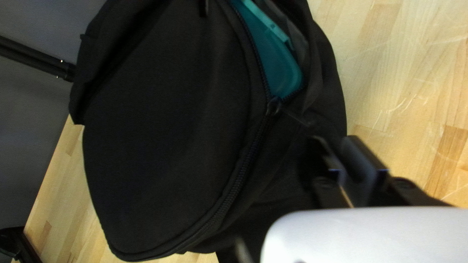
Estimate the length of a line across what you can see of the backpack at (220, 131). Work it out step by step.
Real span ≈ 29.4 cm
Edges: (83, 131), (346, 131)
Apparent span = 346 - 83 = 263 px
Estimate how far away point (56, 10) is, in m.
0.62
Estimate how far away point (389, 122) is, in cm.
24.3
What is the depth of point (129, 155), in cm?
24.9
